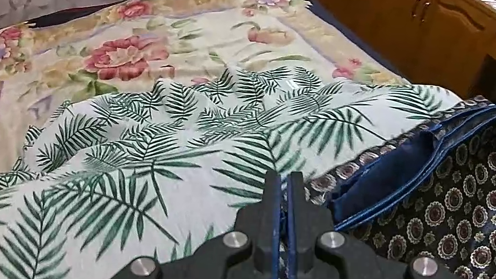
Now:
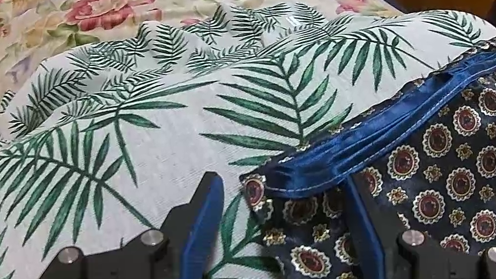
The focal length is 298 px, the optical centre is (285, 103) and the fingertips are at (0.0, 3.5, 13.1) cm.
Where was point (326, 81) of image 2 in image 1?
[298, 153]
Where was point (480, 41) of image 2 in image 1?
[438, 112]
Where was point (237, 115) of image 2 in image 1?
[235, 174]
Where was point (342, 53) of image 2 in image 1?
[313, 131]
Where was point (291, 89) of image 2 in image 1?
[273, 158]
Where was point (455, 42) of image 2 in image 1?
[412, 116]
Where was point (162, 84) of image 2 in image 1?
[177, 141]
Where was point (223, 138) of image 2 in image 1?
[225, 189]
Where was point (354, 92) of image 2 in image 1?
[318, 160]
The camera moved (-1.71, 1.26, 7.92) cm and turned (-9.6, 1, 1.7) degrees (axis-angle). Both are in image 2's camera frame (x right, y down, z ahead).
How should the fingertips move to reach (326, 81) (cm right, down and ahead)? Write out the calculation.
Match in image 1: (298, 153)
Lens distortion: small
Corrected for the turn = (298, 153) rotated by (9.6, -1, -1.7) degrees = (293, 102)
Shift in x = 293 - 326 = -33 px
Pixels from centre = 293 - 285 = 8 px
Depth = (focal length * move right - pixels from centre * move ahead) / shift = (298 * (-1.71) - 8 * 7.92) / (-33) = (-509.58 - 63.36) / (-33) = -572.94 / (-33) = 17.4 cm
Right of the camera = (x - centre x) * depth / focal length = (326 - 285) * 17.4 / 298 = 2.4 cm
Down from the camera = (y - centre y) * depth / focal length = (81 - 103) * 17.4 / 298 = -1.3 cm
From the fingertips = (right, down, depth) - fingertips = (2.4, -1.3, 17.4) - (0.0, 3.5, 13.1) = (2.4, -4.8, 4.3) cm
Would the fingertips close on that exact spot? no
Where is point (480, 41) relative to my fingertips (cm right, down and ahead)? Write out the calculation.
Match in image 1: (438, 112)
Lens distortion: too large to triangulate
Depth by eye ≈ 24.3 cm
Right of the camera ≈ 19.3 cm
Down from the camera ≈ -6.1 cm
From the fingertips = (right, down, depth) - fingertips = (19.3, -6.1, 24.3) - (0.0, 3.5, 13.1) = (19.3, -9.6, 11.2) cm
Would the fingertips close on that exact spot? no
